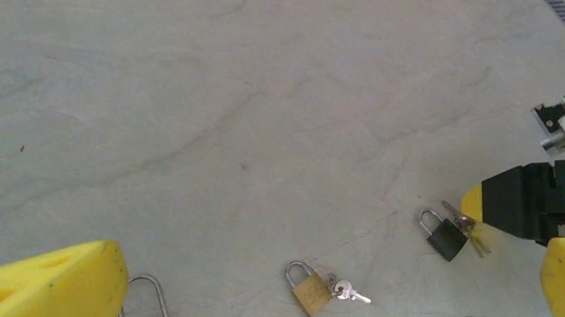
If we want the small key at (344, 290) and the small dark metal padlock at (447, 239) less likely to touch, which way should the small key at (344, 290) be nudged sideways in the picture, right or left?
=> Left
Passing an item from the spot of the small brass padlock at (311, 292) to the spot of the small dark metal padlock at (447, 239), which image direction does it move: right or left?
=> Right
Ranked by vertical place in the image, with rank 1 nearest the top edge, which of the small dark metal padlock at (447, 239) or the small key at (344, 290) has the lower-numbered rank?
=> The small dark metal padlock
